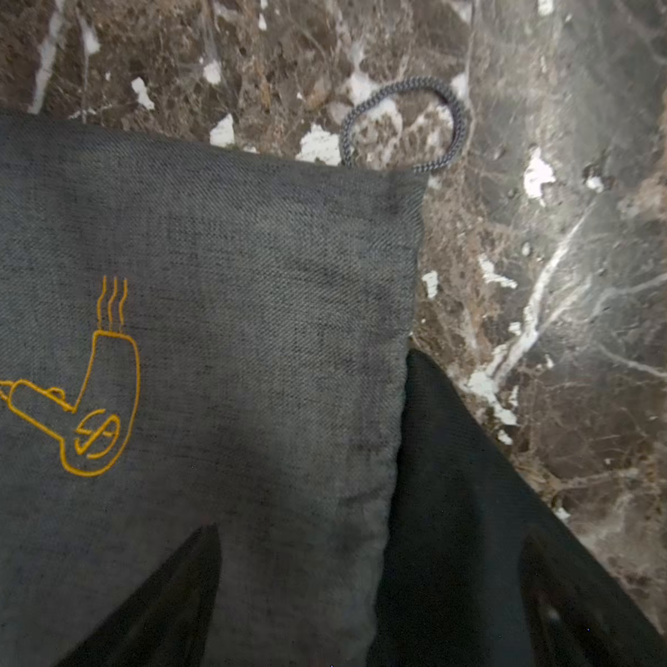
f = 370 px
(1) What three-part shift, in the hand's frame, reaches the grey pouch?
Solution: Shift 8.8 centimeters to the left, 3.2 centimeters up and 6.5 centimeters forward.
